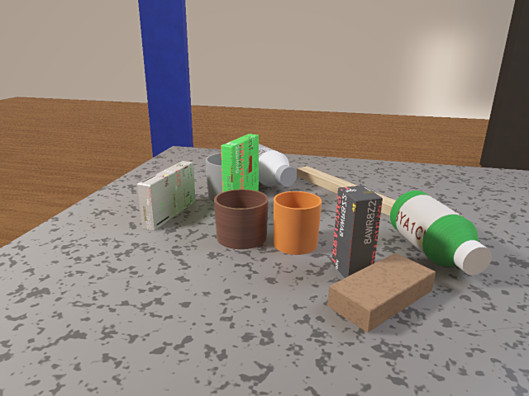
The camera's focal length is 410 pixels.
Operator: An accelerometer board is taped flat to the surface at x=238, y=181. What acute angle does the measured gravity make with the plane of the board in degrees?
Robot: 0
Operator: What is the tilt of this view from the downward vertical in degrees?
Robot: 68
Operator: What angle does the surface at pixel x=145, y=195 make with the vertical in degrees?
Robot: 0
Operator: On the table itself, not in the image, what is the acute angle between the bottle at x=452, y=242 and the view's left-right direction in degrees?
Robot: 78
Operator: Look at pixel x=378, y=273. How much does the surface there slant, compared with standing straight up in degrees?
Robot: 90
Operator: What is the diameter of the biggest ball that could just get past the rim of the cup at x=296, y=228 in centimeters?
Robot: 4.8
